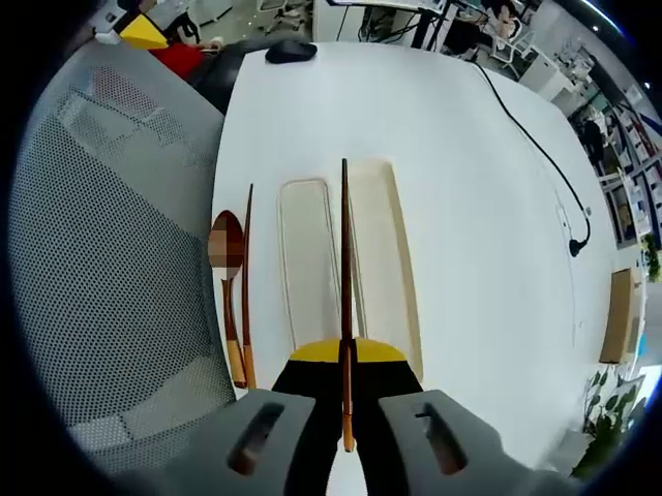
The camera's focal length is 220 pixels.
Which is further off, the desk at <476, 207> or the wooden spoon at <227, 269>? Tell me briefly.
That's the desk.
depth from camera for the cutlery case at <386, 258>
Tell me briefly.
21.1 centimeters.
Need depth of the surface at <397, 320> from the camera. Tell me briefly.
Roughly 19.5 centimeters from the viewpoint.
